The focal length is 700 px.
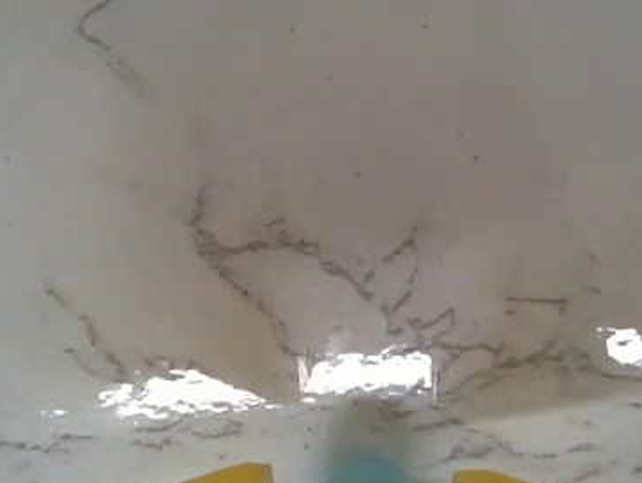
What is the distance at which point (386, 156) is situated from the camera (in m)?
0.087

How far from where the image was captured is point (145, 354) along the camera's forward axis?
4.03 inches

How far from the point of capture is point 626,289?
9.2 centimetres

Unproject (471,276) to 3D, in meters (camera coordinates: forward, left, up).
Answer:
(0.093, -0.020, -0.005)

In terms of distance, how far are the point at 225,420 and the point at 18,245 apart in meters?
0.039

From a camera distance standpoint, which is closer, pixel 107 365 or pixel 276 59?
pixel 276 59

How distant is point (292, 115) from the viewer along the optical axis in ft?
0.281

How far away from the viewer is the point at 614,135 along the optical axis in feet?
0.273

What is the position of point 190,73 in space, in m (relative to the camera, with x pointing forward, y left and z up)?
(0.085, 0.016, 0.020)

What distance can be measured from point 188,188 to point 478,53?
40 mm

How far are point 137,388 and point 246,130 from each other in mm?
44

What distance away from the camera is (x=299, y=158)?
0.088m

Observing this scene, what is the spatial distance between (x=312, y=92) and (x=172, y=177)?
0.070ft

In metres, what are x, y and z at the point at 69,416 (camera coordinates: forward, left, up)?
(0.108, 0.038, -0.027)

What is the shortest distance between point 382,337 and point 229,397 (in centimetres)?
2.5

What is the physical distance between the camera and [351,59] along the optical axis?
0.082m

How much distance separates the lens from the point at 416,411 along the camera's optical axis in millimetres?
103

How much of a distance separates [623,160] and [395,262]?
0.104ft

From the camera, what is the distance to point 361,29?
0.264 ft

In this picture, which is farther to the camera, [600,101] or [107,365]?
[107,365]
